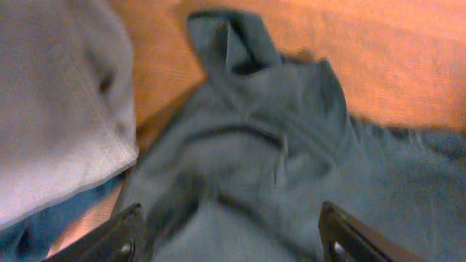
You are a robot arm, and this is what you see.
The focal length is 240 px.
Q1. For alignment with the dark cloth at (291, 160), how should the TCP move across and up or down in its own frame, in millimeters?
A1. You'd move 59 mm right and 59 mm down.

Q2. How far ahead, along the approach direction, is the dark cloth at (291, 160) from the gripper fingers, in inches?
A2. 5.1 in forward.

